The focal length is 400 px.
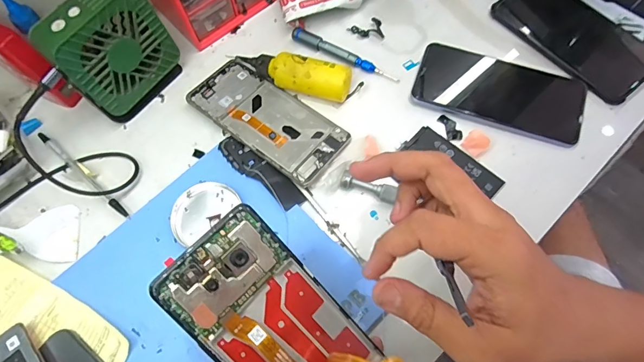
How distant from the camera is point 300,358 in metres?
0.25

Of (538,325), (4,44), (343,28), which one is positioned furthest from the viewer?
(343,28)

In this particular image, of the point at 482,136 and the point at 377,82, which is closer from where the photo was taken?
the point at 482,136

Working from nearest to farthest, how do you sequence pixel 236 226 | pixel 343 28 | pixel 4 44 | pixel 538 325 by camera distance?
pixel 538 325
pixel 236 226
pixel 4 44
pixel 343 28

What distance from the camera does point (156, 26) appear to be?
38.2 cm

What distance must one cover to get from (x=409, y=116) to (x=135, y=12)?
0.28 metres

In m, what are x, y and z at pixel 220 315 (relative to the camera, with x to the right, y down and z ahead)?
(-0.059, 0.079, 0.233)

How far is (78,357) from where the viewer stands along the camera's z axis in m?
0.31

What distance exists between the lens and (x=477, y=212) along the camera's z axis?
0.23 meters

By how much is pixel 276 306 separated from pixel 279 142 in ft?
0.60

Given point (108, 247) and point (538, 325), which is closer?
point (538, 325)

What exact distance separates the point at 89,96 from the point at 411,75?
0.32 m

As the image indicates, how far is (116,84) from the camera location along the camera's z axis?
38.0 cm

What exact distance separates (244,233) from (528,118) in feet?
0.99

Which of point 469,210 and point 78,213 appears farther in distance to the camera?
point 78,213

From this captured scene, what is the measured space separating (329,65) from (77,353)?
330 mm

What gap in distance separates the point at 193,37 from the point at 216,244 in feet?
0.94

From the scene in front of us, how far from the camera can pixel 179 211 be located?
36.3 cm

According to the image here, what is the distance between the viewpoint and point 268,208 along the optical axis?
0.36m

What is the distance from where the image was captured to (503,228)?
0.706ft

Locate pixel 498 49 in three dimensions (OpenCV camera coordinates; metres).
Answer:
(0.189, -0.141, 0.423)

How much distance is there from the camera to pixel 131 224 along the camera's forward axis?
37.1 centimetres

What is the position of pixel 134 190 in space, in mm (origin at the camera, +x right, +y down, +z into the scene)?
(-184, 9, 388)
